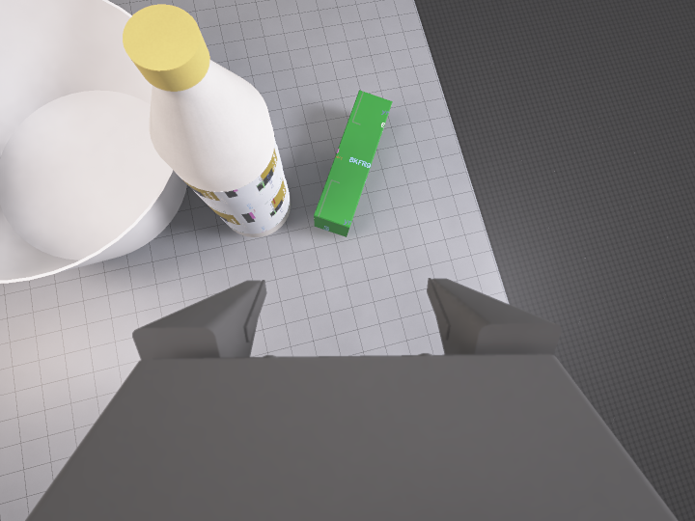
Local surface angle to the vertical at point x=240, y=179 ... 0°
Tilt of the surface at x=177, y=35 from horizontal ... 0°
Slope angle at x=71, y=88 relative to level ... 70°
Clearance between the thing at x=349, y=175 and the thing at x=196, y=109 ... 0.027 meters
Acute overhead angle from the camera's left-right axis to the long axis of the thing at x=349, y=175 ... 72°
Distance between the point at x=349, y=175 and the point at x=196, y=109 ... 0.169 meters
